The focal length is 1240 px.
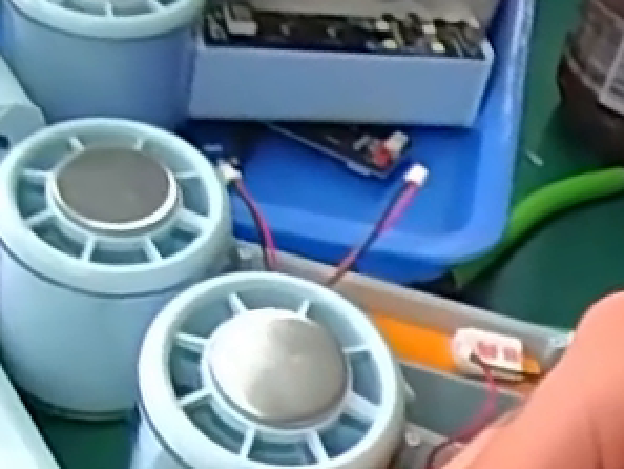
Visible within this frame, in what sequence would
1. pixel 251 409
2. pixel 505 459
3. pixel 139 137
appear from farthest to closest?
pixel 139 137 > pixel 251 409 > pixel 505 459

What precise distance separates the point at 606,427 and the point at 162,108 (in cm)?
21.0

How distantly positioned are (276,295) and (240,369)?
2.4cm

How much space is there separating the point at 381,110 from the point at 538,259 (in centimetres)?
7.0

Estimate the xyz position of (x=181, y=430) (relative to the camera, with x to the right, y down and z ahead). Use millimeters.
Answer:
(-27, 40, 259)

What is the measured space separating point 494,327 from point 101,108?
0.142 metres

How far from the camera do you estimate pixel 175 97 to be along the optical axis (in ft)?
1.267

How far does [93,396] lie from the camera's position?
322mm

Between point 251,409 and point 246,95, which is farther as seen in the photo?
point 246,95

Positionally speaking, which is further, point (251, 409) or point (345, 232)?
point (345, 232)

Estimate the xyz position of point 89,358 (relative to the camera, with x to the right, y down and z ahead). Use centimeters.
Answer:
(-5.6, 3.1, 31.9)

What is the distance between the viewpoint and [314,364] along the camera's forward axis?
0.273 metres

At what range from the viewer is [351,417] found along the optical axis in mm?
272

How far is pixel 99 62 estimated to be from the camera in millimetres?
370

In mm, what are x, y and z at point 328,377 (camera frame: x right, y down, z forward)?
(4, 31, 271)

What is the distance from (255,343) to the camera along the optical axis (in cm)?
27.4

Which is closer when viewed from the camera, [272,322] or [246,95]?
[272,322]

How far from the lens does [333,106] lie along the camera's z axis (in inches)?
15.73

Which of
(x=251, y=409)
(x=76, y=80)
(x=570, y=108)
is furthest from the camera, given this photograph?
(x=570, y=108)

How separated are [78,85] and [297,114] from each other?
7.0cm

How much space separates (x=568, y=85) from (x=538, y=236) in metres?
0.059

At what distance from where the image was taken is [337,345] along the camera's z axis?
0.915ft

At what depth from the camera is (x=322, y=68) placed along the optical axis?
388 millimetres
